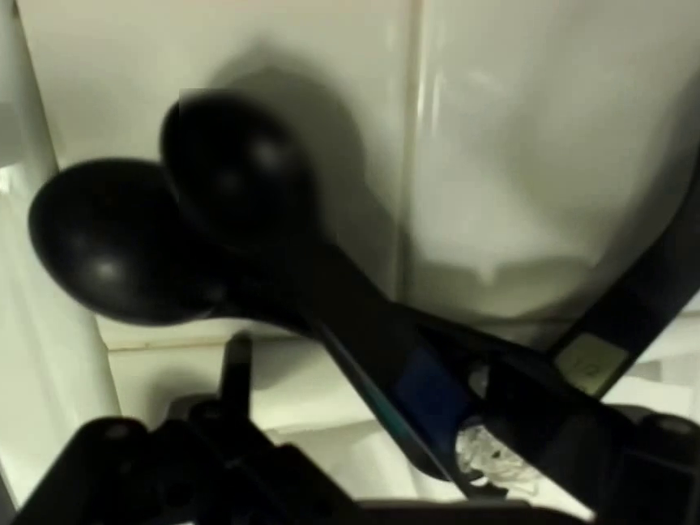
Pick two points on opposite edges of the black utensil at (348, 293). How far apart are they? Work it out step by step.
Actual size ≈ 9.2 cm
Opposite edges: (175, 106), (466, 422)
Apparent size = √((466 - 175)² + (422 - 106)²) = 430 px
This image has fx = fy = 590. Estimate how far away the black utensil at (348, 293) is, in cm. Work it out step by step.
Distance = focal length · actual size / apparent size = 590 · 9.2 / 430 = 12.6 cm
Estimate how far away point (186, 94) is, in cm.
13.0
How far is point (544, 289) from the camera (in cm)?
15.6
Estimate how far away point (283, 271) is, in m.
0.128
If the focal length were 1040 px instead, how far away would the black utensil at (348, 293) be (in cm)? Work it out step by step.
Distance = focal length · actual size / apparent size = 1040 · 9.2 / 430 = 22.3 cm
